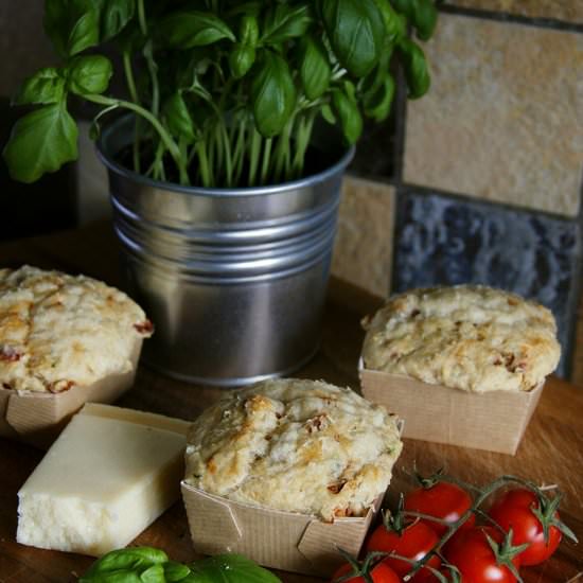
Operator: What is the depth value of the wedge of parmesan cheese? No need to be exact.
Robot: Approximately 72 cm
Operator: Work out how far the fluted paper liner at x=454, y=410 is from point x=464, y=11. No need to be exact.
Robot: Approximately 25 cm
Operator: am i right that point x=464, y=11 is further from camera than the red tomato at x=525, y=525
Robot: Yes
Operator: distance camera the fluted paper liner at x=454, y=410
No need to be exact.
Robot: Approximately 78 cm
